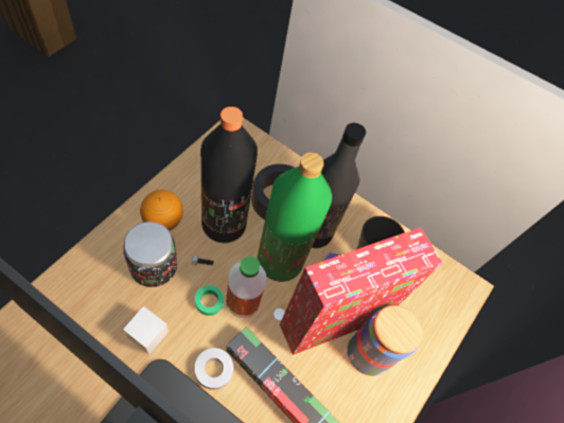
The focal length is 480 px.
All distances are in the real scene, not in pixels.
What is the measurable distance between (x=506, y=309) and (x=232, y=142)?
137.7 centimetres

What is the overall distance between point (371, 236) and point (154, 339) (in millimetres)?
446

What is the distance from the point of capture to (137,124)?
6.180ft

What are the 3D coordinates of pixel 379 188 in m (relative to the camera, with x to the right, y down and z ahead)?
(0.250, -0.061, 1.273)

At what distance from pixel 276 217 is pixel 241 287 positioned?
4.85 inches

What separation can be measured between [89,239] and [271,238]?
36.1 centimetres

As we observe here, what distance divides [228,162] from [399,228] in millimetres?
360

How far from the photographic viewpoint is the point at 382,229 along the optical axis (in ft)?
2.99

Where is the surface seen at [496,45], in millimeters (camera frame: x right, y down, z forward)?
(1022, -799, 2409)

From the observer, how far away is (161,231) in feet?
2.58

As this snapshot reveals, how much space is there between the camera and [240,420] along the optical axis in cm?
74.1

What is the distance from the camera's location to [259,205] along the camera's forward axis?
91.3cm

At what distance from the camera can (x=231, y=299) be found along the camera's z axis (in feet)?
2.56

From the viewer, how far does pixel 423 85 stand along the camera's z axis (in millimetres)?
981

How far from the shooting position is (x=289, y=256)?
78.3cm

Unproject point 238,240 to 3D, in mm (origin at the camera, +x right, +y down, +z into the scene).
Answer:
(-85, 55, 909)

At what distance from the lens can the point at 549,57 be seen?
240.6 centimetres
